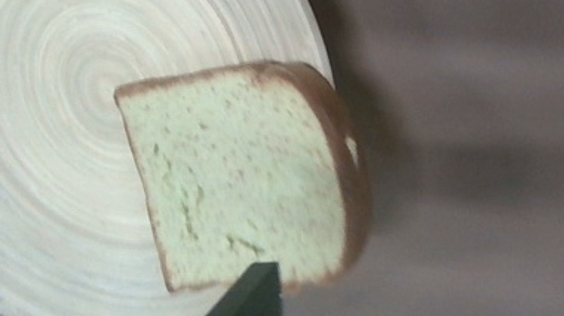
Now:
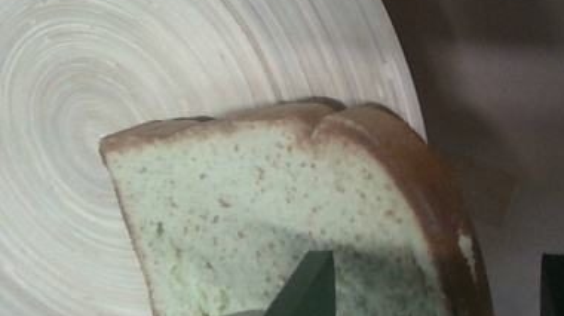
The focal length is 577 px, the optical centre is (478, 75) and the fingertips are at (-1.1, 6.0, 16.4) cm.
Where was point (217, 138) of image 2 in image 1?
[199, 82]
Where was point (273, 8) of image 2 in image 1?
[239, 1]
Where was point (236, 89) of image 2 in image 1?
[211, 55]
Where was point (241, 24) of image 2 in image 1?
[217, 12]
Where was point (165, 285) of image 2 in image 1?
[158, 189]
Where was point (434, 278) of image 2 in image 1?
[330, 161]
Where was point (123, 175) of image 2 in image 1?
[131, 113]
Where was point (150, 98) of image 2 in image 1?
[149, 62]
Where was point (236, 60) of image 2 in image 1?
[212, 35]
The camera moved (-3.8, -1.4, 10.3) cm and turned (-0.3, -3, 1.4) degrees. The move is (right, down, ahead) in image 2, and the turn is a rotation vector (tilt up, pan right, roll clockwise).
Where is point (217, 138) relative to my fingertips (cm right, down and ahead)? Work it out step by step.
Same point in image 1: (199, 82)
Lens distortion: small
With the camera's turn undone = (199, 82) rotated by (0.3, 3, -1.4) degrees = (236, 85)
Parallax in y = 85 − 138 = -53 px
Pixels from centre = 85 − 75 = 10 px
Depth = (focal length × move down − pixels from centre × move ahead) ÷ parallax = (577 × (-1.4) − 10 × 10.3) ÷ (-53) = (-807.8 − 103) ÷ (-53) = -910.8 ÷ (-53) = 17.2 cm
Right of the camera = (x − centre x) × depth ÷ focal length = (217 − 478) × 17.2 ÷ 577 = -7.8 cm
Down from the camera = (y − centre y) × depth ÷ focal length = (138 − 75) × 17.2 ÷ 577 = 1.9 cm
Offset = (right, down, depth) − fingertips = (-7.8, 1.9, 17.2) − (-1.1, 6.0, 16.4) = (-6.7, -4.1, 0.8) cm
Between the fingers? no
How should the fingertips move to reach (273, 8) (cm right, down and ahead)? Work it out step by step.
Same point in image 1: (239, 1)
Lens distortion: small
With the camera's turn undone = (239, 1) rotated by (0.3, 3, -1.4) degrees = (272, 5)
Parallax in y = 5 − 8 = -3 px, too small to triangulate
Depth by eye ≈ 17.6 cm
Right of the camera = (x − centre x) × depth ÷ focal length = (273 − 478) × 17.6 ÷ 577 = -6.3 cm
Down from the camera = (y − centre y) × depth ÷ focal length = (8 − 75) × 17.6 ÷ 577 = -2.0 cm
Offset = (right, down, depth) − fingertips = (-6.3, -2.0, 17.6) − (-1.1, 6.0, 16.4) = (-5.2, -8.0, 1.2) cm
Between the fingers? no
